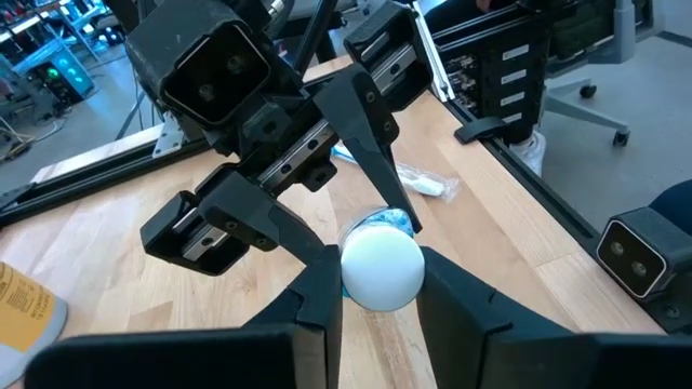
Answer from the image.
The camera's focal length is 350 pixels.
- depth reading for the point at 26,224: 55.8cm.
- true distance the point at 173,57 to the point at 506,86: 60.3cm.
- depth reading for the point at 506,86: 61.2cm.
